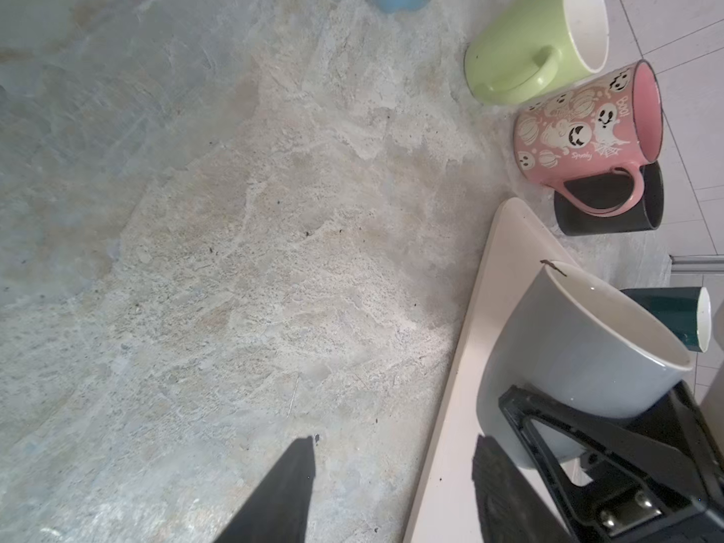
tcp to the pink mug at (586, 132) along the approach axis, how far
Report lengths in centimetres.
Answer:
The pink mug at (586, 132) is 27.4 centimetres ahead.
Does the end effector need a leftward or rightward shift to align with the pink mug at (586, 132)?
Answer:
Right, as far as I can tell.
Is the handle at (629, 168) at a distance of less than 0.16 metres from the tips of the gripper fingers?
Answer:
No
